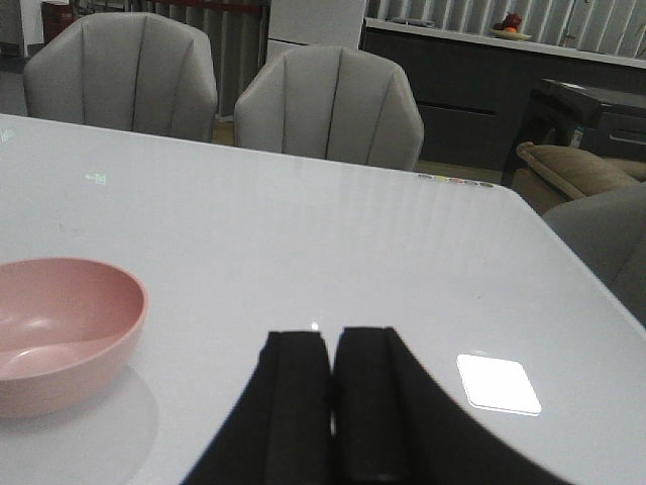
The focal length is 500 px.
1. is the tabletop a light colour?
yes, it's white
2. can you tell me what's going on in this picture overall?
a dark gripper reaches over a white table with a pink bowl on the left and a small white square on the right. padded grey chairs sit around the table, and there's a dark counter in the background with some red fruit on a dish.
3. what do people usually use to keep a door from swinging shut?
a doorstop
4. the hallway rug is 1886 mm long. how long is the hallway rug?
the hallway rug is 1886 mm long.
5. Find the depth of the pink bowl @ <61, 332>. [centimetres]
37.0 centimetres
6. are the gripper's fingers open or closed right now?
closed, or very nearly
